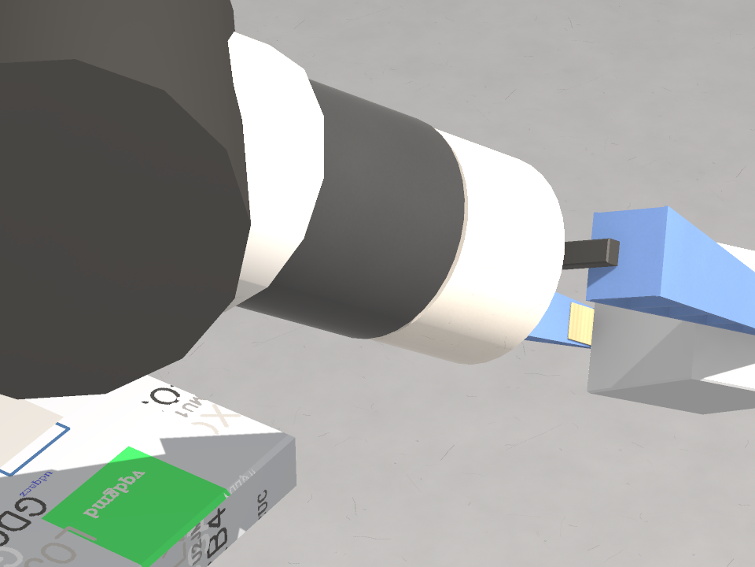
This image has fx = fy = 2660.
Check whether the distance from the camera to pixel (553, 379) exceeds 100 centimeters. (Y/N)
Y
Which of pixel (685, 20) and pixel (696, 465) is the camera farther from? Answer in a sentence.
Pixel (685, 20) is more distant.
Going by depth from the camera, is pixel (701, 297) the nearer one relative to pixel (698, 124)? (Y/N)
Y
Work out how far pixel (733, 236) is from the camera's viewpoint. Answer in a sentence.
It's about 263 centimeters away.
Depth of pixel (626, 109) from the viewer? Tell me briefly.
Around 283 centimeters.
